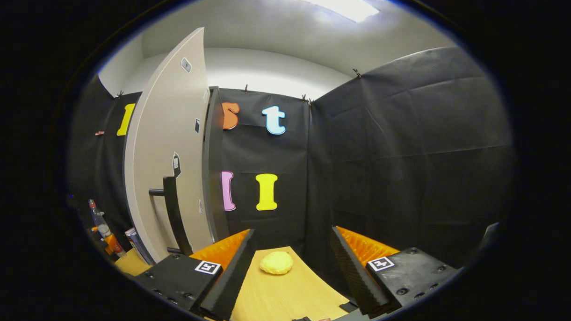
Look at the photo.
Which one is less deep in the scene, the surface at (239, 200) or the point located at (166, 168)? Answer in JSON.
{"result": "point located at (166, 168)"}
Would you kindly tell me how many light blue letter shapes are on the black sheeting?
There is one light blue letter shape.
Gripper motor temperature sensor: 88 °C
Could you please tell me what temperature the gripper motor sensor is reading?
The gripper motor temperature sensor reads 88 °C.
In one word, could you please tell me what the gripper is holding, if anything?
Nothing
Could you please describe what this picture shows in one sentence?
A wide-angle view looks past two dark gripper jaws with orange parts at a yellow object on a light wooden surface, with a pale door and black sheeting with colourful letter-like shapes behind.
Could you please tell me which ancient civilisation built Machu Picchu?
The Inca
